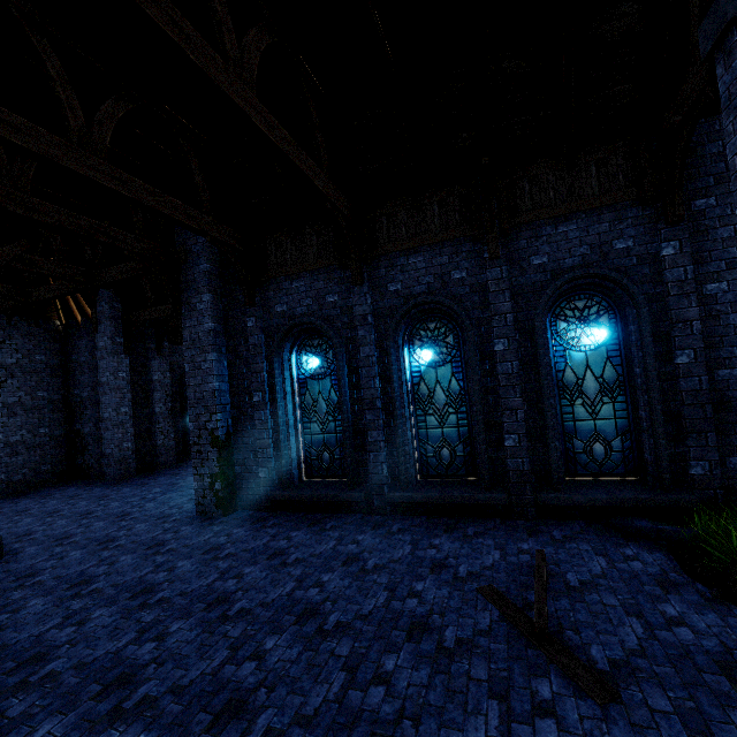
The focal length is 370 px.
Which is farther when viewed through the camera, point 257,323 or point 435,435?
point 257,323

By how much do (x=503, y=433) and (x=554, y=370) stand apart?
168 cm

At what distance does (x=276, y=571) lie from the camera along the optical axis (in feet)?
20.3

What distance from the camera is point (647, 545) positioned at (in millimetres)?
5891

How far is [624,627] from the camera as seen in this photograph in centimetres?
413

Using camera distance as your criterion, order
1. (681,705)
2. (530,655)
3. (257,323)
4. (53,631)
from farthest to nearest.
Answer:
(257,323) > (53,631) > (530,655) > (681,705)

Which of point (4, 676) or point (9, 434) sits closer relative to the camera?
point (4, 676)

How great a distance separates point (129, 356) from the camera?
1638cm

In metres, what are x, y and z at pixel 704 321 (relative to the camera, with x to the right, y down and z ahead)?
(5.87, -0.82, 6.45)

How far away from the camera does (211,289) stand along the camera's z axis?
9.64 m

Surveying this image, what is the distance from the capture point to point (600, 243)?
6.99m

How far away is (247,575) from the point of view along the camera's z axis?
20.2ft

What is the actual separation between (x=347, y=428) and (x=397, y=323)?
2.67 metres

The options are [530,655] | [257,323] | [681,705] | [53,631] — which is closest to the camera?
[681,705]

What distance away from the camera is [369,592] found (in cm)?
531

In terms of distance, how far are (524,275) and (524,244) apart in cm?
63

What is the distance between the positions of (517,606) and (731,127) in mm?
6316

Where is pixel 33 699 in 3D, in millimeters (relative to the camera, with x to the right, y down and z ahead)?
(-3539, 3503, 3898)

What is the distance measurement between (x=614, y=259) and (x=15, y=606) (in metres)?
11.8

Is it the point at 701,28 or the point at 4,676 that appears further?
the point at 701,28

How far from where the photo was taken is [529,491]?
24.0ft

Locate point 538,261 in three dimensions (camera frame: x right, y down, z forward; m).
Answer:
(3.39, -2.12, 7.35)

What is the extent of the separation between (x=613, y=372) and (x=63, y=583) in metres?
10.9
